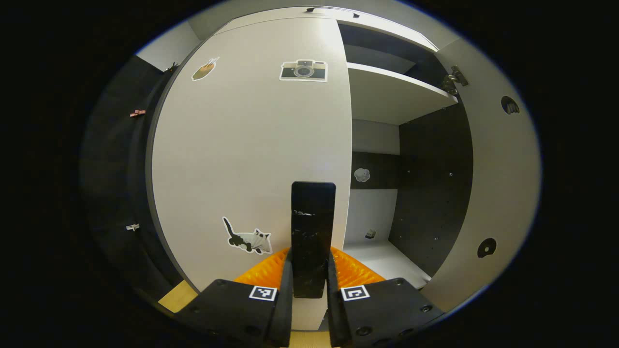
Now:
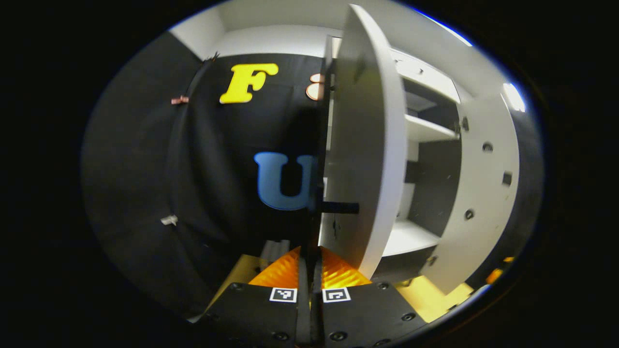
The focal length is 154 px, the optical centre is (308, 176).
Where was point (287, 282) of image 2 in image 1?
on the gripper
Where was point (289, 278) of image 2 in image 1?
on the gripper
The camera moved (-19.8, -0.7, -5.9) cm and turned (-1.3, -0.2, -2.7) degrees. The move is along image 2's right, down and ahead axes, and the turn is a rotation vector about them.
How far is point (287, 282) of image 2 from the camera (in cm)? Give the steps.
Same point in image 1: it moves with the camera, so can't triangulate
Depth by eye ~ 7.4 cm
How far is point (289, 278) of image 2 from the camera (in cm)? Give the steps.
Same point in image 1: it moves with the camera, so can't triangulate
Depth by eye ~ 7.9 cm
